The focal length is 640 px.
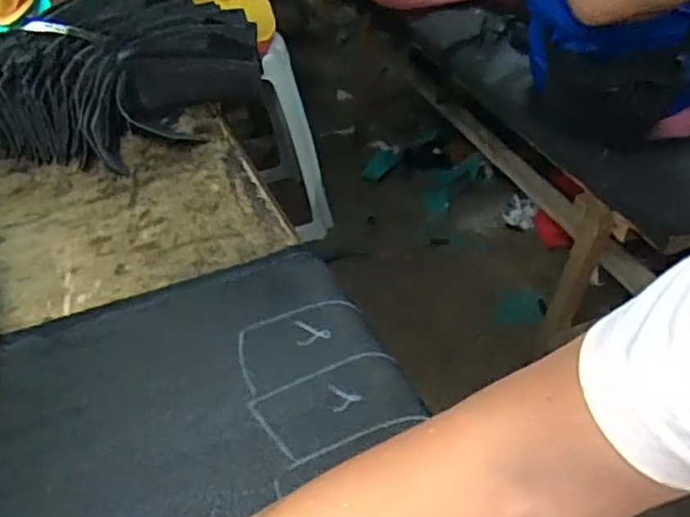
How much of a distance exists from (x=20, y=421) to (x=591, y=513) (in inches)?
17.53

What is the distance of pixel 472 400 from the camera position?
0.32 m

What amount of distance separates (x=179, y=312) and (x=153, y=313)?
0.03 m

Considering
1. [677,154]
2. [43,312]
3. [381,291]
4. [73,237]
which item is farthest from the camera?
[381,291]

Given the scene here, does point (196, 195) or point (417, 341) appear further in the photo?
point (417, 341)

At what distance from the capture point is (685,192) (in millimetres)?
995

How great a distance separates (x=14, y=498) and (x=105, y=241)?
29.8 centimetres

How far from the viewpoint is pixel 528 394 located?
0.30 meters

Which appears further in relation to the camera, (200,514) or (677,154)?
(677,154)

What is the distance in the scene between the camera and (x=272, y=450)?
48.0cm

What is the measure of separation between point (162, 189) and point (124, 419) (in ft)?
1.08

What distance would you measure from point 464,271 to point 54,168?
1.12m

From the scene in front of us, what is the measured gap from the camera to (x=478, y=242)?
1.75 metres

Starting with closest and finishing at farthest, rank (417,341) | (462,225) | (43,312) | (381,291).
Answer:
(43,312), (417,341), (381,291), (462,225)

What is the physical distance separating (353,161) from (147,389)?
1641 millimetres

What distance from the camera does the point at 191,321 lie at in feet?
1.93

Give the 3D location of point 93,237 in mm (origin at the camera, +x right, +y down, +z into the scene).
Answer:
(-278, -24, 709)

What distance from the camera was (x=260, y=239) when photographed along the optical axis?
0.67 meters

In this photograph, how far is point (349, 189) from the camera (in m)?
1.98

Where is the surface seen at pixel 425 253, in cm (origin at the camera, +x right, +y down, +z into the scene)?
(22.1, -1.6, 174.5)

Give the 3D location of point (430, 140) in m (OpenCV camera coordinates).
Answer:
(0.289, -0.399, 2.111)

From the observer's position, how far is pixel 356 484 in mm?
309
